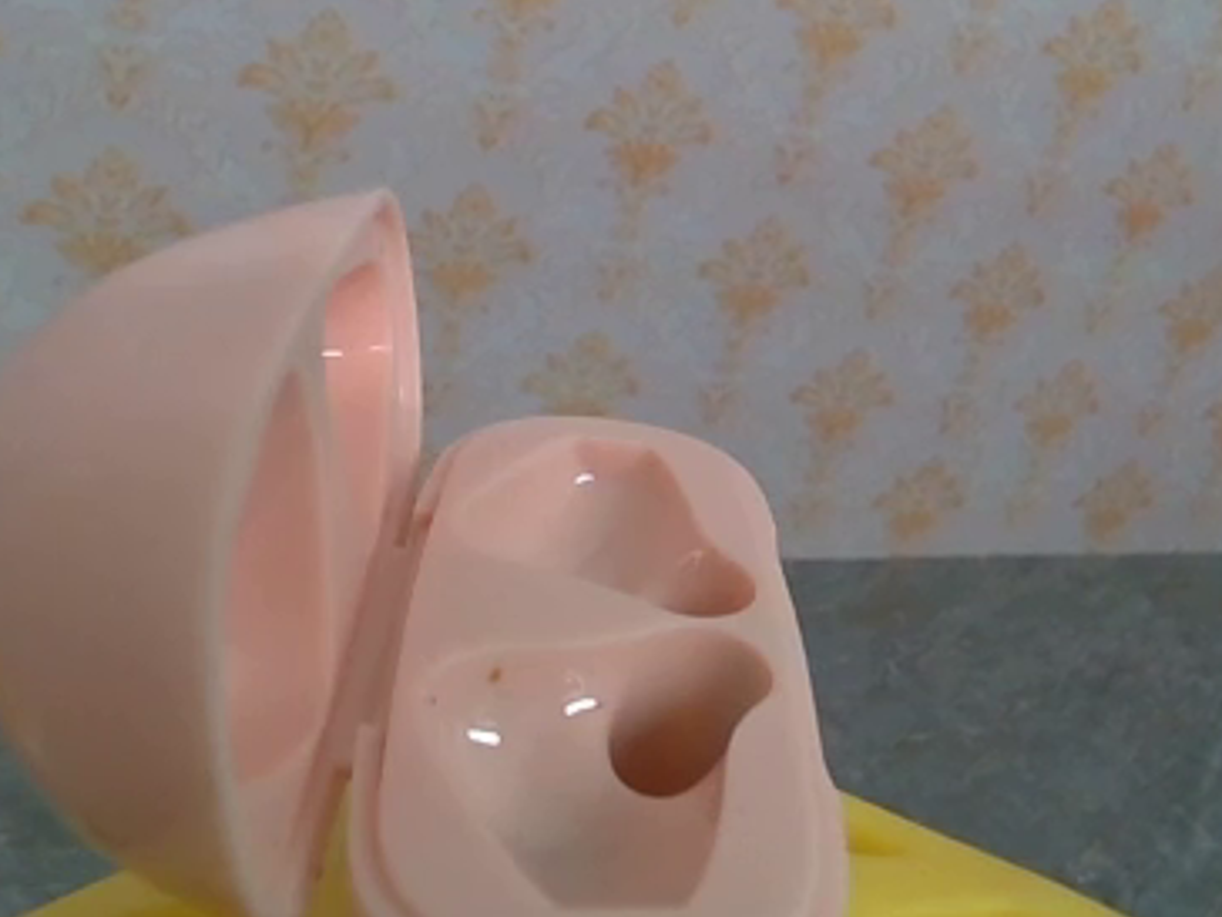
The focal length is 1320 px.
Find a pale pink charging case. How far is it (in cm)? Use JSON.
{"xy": [569, 831], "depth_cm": 6.3}
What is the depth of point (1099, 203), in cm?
66.2
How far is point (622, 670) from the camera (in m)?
0.068
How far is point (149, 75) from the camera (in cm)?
48.2
